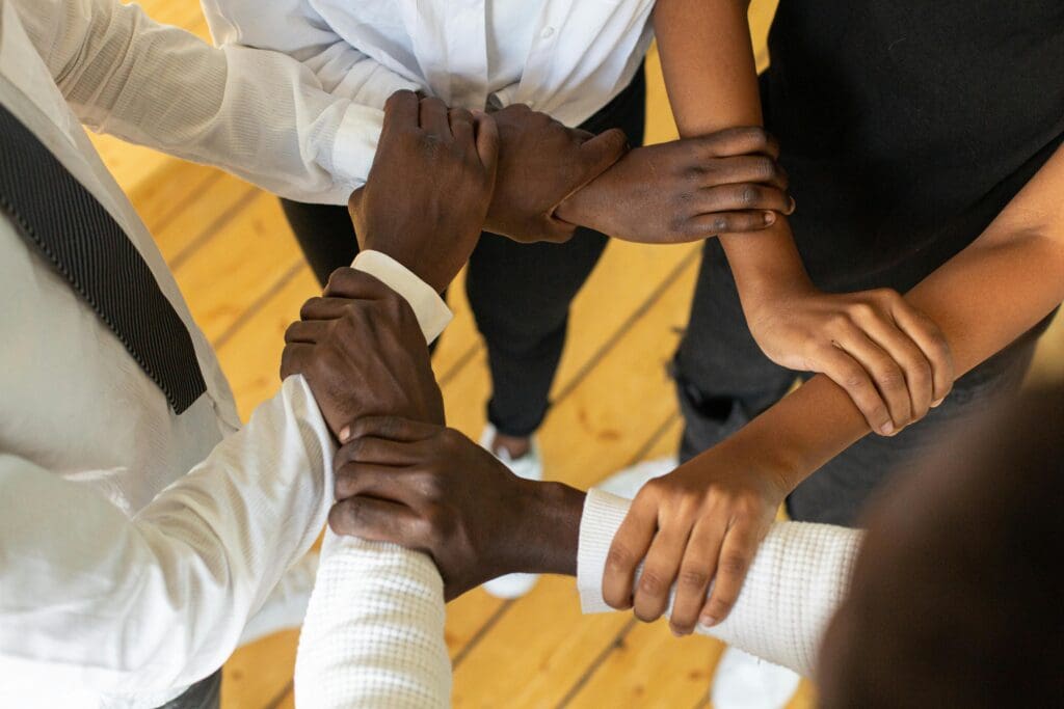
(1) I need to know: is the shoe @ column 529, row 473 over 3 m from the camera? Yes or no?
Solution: no
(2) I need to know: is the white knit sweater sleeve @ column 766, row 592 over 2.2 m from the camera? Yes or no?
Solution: no
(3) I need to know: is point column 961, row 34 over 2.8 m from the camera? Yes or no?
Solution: no
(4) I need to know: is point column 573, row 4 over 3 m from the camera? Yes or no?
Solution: no
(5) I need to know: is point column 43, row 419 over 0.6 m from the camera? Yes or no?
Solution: yes
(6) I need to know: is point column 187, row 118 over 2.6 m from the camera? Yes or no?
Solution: no
